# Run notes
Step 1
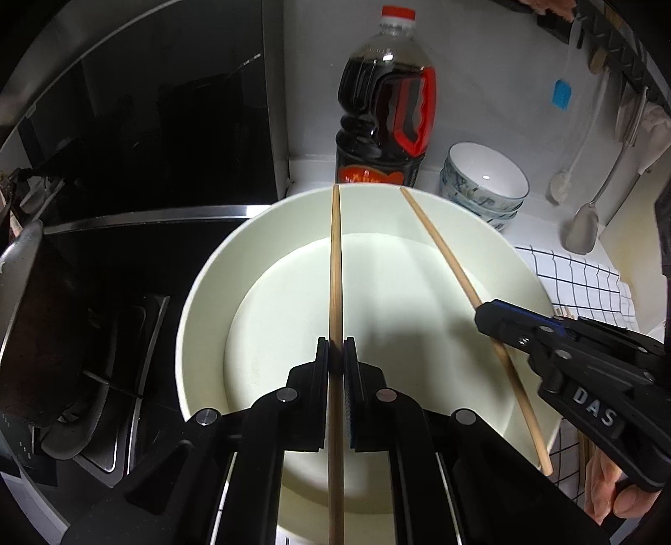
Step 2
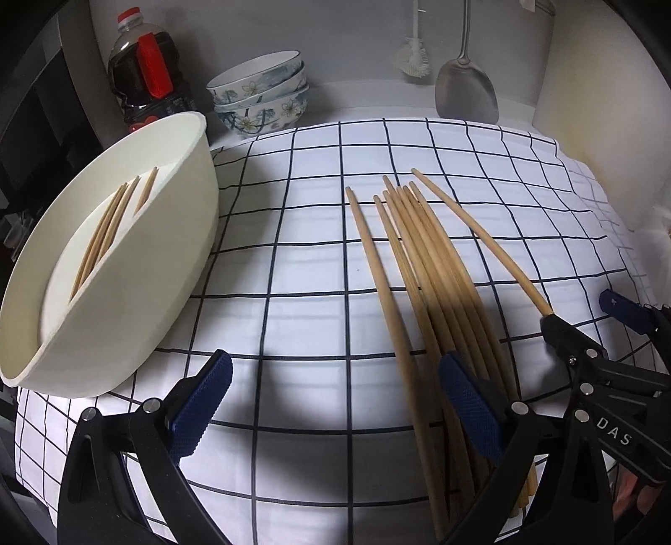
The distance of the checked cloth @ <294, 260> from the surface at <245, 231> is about 2 inches.
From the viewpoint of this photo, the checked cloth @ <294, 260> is 7 inches away.
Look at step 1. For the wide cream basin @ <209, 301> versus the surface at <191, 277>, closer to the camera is the wide cream basin @ <209, 301>.
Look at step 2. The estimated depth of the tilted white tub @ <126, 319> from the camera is 4 inches.
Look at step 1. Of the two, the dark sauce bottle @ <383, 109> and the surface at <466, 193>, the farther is the surface at <466, 193>.
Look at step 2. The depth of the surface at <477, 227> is 7 inches.
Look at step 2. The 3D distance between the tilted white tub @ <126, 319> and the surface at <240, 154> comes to 8 inches.
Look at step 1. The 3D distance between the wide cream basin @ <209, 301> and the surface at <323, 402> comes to 5 inches.
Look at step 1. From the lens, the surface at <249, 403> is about 7 inches away.
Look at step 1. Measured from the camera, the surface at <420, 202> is 9 inches away.
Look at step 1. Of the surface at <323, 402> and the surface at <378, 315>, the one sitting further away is the surface at <378, 315>.
